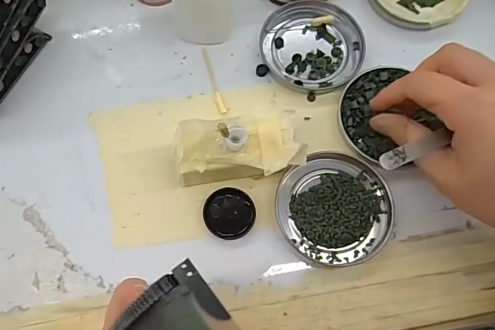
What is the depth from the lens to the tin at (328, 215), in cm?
27.6
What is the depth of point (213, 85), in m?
0.305
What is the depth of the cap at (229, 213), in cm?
27.7
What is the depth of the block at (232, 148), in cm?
27.1
